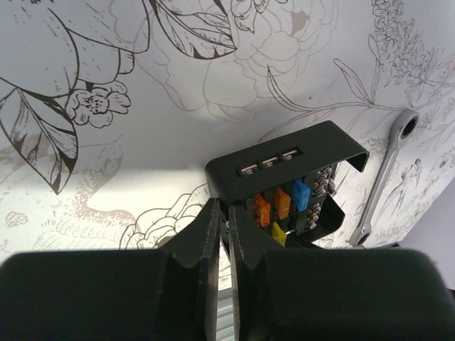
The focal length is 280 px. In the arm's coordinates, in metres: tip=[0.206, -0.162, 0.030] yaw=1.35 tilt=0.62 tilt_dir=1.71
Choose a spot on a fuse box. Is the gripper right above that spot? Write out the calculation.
Fuse box: at (280, 177)
Spot straight below the gripper: (216, 204)
Gap right in the image: about 0.030 m
Gap up in the image: about 0.015 m
Image right, in the arm's axes = (cos(yaw), sin(yaw)) = (cos(1.35), sin(1.35)) = (0.219, 0.976)
Image up, in the arm's axes = (-sin(yaw), cos(yaw)) = (-0.976, 0.219)
Move = gap right * image right + gap up * image up = 0.030 * (0.219, 0.976) + 0.015 * (-0.976, 0.219) = (-0.008, 0.033) m
Goal = tip + move = (0.206, -0.162) + (-0.008, 0.033) = (0.198, -0.129) m
Distance to move = sqrt((-0.008)^2 + 0.033^2) = 0.034 m
Lined up (within 0.02 m)? 0.034 >= 0.02, so no
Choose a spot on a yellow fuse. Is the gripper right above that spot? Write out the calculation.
Yellow fuse: at (275, 227)
Spot straight below the gripper: (216, 204)
Gap right in the image: about 0.039 m
Gap up in the image: about -0.035 m
Image right, in the arm's axes = (cos(yaw), sin(yaw)) = (cos(1.35), sin(1.35)) = (0.219, 0.976)
Image up, in the arm's axes = (-sin(yaw), cos(yaw)) = (-0.976, 0.219)
Move = gap right * image right + gap up * image up = 0.039 * (0.219, 0.976) + (-0.035) * (-0.976, 0.219) = (0.043, 0.030) m
Goal = tip + move = (0.206, -0.162) + (0.043, 0.030) = (0.249, -0.132) m
Distance to move = sqrt(0.043^2 + 0.030^2) = 0.052 m
Lined up (within 0.02 m)? 0.052 >= 0.02, so no
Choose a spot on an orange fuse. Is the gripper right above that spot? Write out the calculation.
Orange fuse: at (281, 200)
Spot straight below the gripper: (216, 204)
Gap right in the image: about 0.036 m
Gap up in the image: about -0.006 m
Image right, in the arm's axes = (cos(yaw), sin(yaw)) = (cos(1.35), sin(1.35)) = (0.219, 0.976)
Image up, in the arm's axes = (-sin(yaw), cos(yaw)) = (-0.976, 0.219)
Move = gap right * image right + gap up * image up = 0.036 * (0.219, 0.976) + (-0.006) * (-0.976, 0.219) = (0.014, 0.034) m
Goal = tip + move = (0.206, -0.162) + (0.014, 0.034) = (0.220, -0.128) m
Distance to move = sqrt(0.014^2 + 0.034^2) = 0.037 m
Lined up (within 0.02 m)? 0.037 >= 0.02, so no
